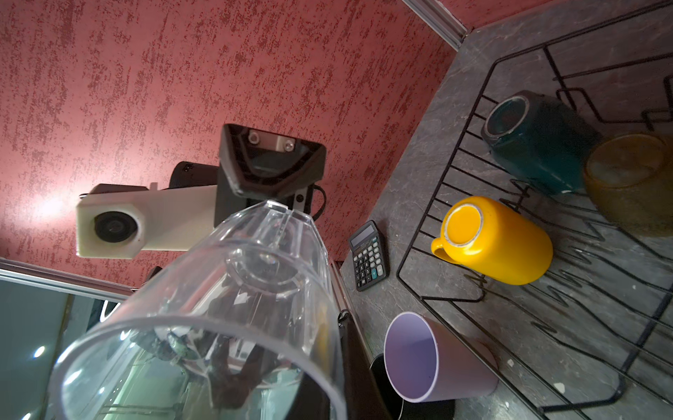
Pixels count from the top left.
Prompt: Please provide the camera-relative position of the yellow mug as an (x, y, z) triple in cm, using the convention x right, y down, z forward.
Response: 16.7, 3.4, 25.0

